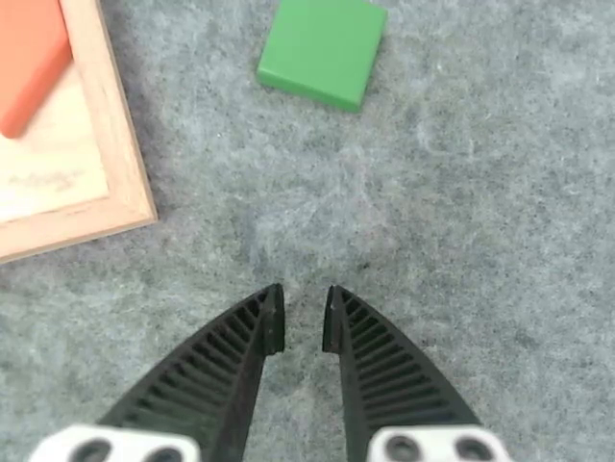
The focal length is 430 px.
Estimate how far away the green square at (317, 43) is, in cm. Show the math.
Actual span: about 3.5 cm
Edges: (270, 29), (373, 61)
Span in pixels = sqrt((373 - 270)^2 + (61 - 29)^2) = 108 px
Distance = focal length * actual span / span in pixels = 430 * 3.5 / 108 = 13.9 cm
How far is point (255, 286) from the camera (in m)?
0.143
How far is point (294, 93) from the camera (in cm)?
14.8
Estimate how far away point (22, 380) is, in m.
0.129
